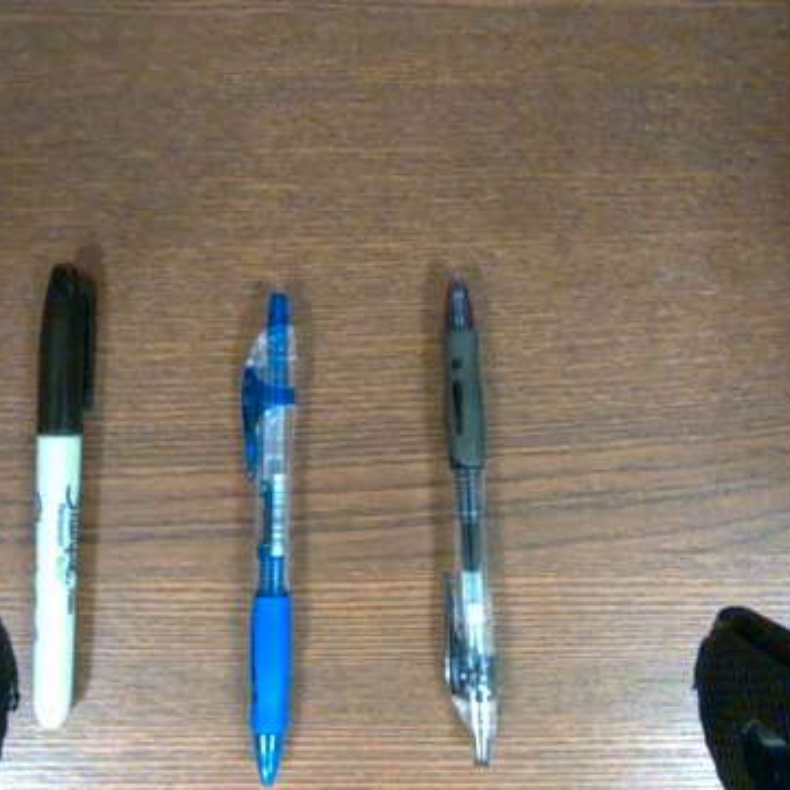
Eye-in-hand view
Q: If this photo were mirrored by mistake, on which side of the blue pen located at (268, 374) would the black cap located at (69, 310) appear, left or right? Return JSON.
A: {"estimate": "right"}
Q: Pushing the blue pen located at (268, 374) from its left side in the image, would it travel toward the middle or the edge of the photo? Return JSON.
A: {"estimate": "the middle"}
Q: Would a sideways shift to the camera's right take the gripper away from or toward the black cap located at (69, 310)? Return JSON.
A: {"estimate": "away from"}
